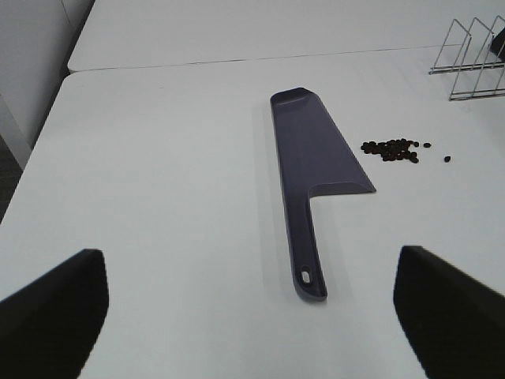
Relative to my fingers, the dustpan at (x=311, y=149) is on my right.
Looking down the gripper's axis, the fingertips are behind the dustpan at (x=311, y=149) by 410 mm.
